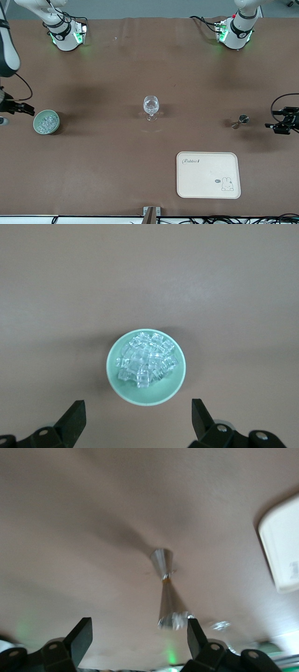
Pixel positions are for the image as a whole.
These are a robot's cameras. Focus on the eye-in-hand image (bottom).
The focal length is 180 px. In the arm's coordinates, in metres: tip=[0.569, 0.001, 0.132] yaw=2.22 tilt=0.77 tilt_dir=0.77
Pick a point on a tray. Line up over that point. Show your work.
Tray: pixel (280, 548)
Going straight down, the gripper lands at: (130, 531)
Offset right in the image ≈ 0.267 m
Offset up in the image ≈ -0.072 m
Image right, in the arm's axes = (cos(yaw), sin(yaw)) = (cos(2.22), sin(2.22)) = (-0.605, 0.797)
Image up, in the arm's axes = (-sin(yaw), cos(yaw)) = (-0.797, -0.605)
Move = offset right × image right + offset up × image up = 0.267 × (-0.605, 0.797) + (-0.072) × (-0.797, -0.605) = (-0.104, 0.256) m
Target = tip + move = (0.569, 0.001) + (-0.104, 0.256) = (0.465, 0.257) m
Length of the move = √((-0.104)² + 0.256²) = 0.276 m
Lined up to begin with (within 0.02 m)? 0.276 ≥ 0.02, so no
